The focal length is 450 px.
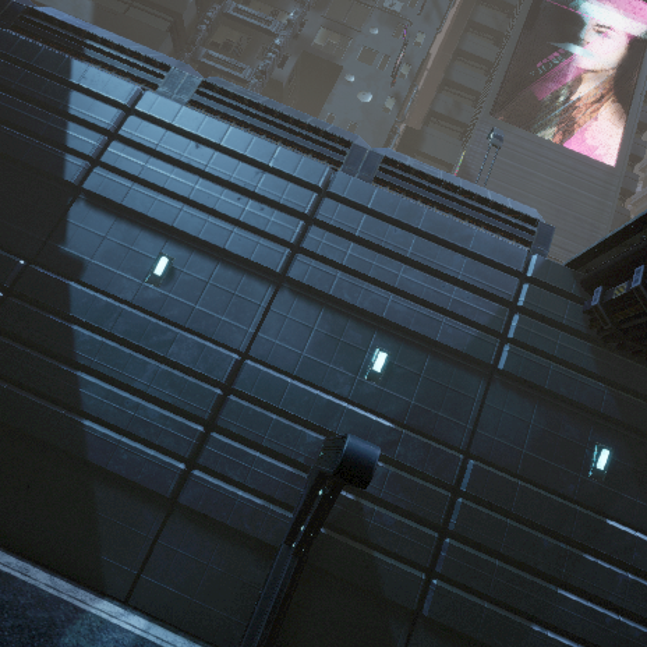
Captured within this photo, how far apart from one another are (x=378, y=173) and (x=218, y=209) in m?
4.87

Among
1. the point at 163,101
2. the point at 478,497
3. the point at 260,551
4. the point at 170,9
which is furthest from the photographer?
the point at 170,9

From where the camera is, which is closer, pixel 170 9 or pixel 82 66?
pixel 82 66

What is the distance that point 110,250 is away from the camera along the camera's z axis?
1151 centimetres

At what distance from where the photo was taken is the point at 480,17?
34.1 metres

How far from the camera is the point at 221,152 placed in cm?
1251

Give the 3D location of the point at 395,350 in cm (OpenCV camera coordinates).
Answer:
(184, 71, 1164)

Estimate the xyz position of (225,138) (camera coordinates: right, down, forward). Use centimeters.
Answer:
(-280, -521, 1256)

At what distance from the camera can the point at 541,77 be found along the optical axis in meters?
50.4

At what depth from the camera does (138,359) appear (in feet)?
34.9

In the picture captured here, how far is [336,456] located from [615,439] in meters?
8.29

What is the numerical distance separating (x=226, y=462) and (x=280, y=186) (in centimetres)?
740

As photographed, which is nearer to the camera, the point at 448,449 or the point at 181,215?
the point at 448,449

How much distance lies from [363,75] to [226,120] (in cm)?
1992

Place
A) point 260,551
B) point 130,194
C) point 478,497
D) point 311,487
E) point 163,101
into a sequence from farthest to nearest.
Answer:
point 163,101 > point 130,194 > point 478,497 > point 260,551 > point 311,487

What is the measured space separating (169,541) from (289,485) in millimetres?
2923

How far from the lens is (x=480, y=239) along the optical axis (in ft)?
41.2

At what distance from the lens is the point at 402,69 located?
3015 cm

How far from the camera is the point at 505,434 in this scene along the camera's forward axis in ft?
37.3

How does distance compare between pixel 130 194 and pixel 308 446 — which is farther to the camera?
pixel 130 194

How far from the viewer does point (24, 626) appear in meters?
7.18

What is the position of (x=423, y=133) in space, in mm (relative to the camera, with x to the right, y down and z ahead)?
(6690, -12870, 30654)

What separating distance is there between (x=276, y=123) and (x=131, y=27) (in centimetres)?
1834
